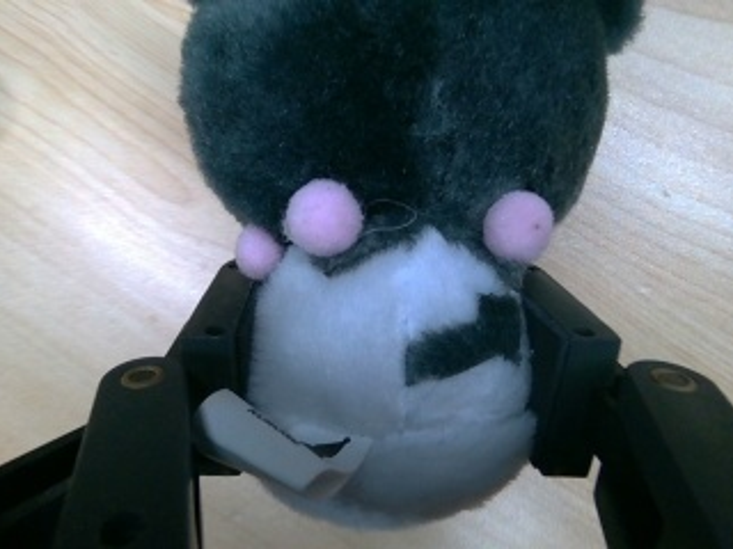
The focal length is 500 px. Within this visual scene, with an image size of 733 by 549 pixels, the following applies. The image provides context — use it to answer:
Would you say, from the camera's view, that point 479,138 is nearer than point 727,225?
Yes

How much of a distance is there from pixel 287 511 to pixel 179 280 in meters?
0.083

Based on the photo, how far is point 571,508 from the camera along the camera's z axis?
0.505 ft

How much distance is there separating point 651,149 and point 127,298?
0.167 m

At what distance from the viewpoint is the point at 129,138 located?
0.156 metres

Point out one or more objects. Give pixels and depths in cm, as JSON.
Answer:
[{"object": "small plush toy", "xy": [390, 104], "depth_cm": 5.7}]

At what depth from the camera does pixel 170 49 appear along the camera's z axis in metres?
0.154

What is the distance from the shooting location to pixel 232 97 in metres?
0.060

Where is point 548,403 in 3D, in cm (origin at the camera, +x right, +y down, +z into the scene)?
(2.7, 1.9, 7.6)

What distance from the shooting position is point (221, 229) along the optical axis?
15.6 cm

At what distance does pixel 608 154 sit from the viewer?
0.484ft

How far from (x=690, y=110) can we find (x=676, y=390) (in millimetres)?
111

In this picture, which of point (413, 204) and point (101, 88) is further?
point (101, 88)

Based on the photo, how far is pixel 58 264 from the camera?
0.160m

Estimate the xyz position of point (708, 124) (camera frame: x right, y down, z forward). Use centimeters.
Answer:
(9.6, -4.2, 14.6)

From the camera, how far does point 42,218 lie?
16.0 centimetres

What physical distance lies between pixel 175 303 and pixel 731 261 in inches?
6.56
